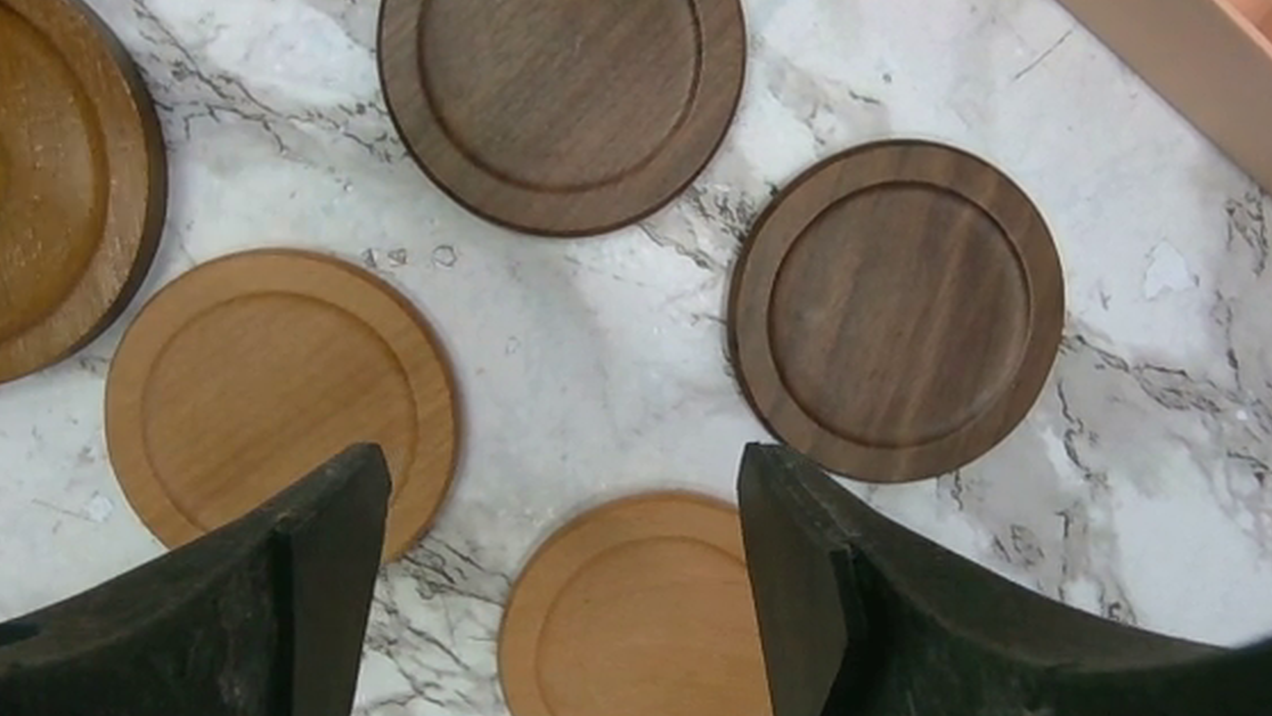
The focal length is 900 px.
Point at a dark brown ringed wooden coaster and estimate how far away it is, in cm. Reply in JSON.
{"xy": [897, 315], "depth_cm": 23.3}
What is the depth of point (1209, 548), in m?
0.255
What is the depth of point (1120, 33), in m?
0.221
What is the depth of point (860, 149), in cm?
22.7
